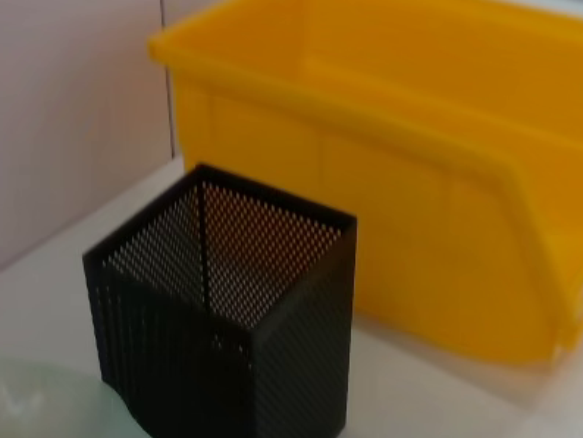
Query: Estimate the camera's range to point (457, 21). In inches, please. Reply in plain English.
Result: From the viewpoint of this photo, point (457, 21) is 18.2 inches away.
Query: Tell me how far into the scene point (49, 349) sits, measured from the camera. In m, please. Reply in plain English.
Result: From where the picture was taken, point (49, 349) is about 0.413 meters away.
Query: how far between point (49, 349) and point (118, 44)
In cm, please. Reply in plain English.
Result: The vector from point (49, 349) to point (118, 44) has a length of 16.9 centimeters.
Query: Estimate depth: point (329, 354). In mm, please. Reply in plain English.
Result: From the lens, point (329, 354) is about 336 millimeters away.
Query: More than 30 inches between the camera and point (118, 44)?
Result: No.
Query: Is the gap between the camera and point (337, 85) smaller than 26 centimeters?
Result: No.
